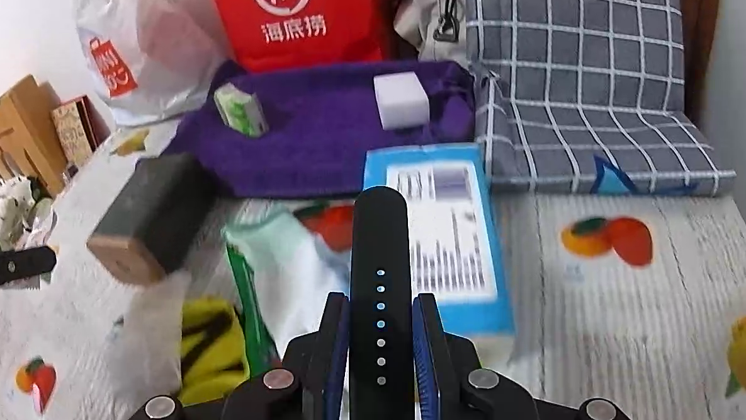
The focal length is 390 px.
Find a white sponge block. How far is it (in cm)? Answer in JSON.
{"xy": [402, 99], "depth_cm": 38.4}
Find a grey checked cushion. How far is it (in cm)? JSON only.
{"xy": [573, 19], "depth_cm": 34.9}
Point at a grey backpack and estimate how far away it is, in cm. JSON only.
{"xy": [430, 19], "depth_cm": 45.5}
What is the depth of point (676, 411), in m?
0.170
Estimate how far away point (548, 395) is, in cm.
20.4
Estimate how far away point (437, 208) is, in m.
0.250
